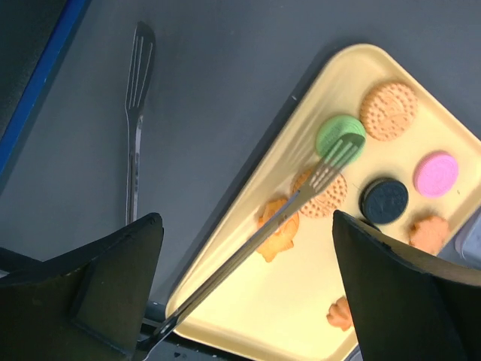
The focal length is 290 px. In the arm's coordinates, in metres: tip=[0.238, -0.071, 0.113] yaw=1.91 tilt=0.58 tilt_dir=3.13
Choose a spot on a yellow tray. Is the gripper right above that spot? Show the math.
Yellow tray: at (266, 313)
Spot straight below the gripper: (220, 165)
Offset right in the picture ~ 0.043 m
Offset up in the picture ~ -0.165 m
Picture right, in the arm's axes = (cos(yaw), sin(yaw)) = (cos(1.91), sin(1.91)) = (-0.333, 0.943)
Picture up, in the arm's axes = (-sin(yaw), cos(yaw)) = (-0.943, -0.333)
Move = offset right * picture right + offset up * picture up = 0.043 * (-0.333, 0.943) + (-0.165) * (-0.943, -0.333) = (0.141, 0.095) m
New position = tip + move = (0.238, -0.071) + (0.141, 0.095) = (0.379, 0.024) m
Length of the move = sqrt(0.141**2 + 0.095**2) = 0.170 m
Lined up (within 0.02 m)? 0.170 >= 0.02, so no
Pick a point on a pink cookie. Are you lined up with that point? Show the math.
Pink cookie: at (437, 172)
Spot straight below the gripper: (220, 165)
Offset right in the picture ~ 0.205 m
Offset up in the picture ~ -0.016 m
Picture right, in the arm's axes = (cos(yaw), sin(yaw)) = (cos(1.91), sin(1.91)) = (-0.333, 0.943)
Picture up, in the arm's axes = (-sin(yaw), cos(yaw)) = (-0.943, -0.333)
Move = offset right * picture right + offset up * picture up = 0.205 * (-0.333, 0.943) + (-0.016) * (-0.943, -0.333) = (-0.053, 0.199) m
New position = tip + move = (0.238, -0.071) + (-0.053, 0.199) = (0.185, 0.128) m
Length of the move = sqrt((-0.053)**2 + 0.199**2) = 0.206 m
Lined up (within 0.02 m)? 0.206 >= 0.02, so no
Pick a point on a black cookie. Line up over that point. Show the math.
Black cookie: at (383, 201)
Spot straight below the gripper: (220, 165)
Offset right in the picture ~ 0.147 m
Offset up in the picture ~ -0.039 m
Picture right, in the arm's axes = (cos(yaw), sin(yaw)) = (cos(1.91), sin(1.91)) = (-0.333, 0.943)
Picture up, in the arm's axes = (-sin(yaw), cos(yaw)) = (-0.943, -0.333)
Move = offset right * picture right + offset up * picture up = 0.147 * (-0.333, 0.943) + (-0.039) * (-0.943, -0.333) = (-0.012, 0.152) m
New position = tip + move = (0.238, -0.071) + (-0.012, 0.152) = (0.226, 0.081) m
Length of the move = sqrt((-0.012)**2 + 0.152**2) = 0.152 m
Lined up already (within 0.02 m)? 0.152 >= 0.02, so no
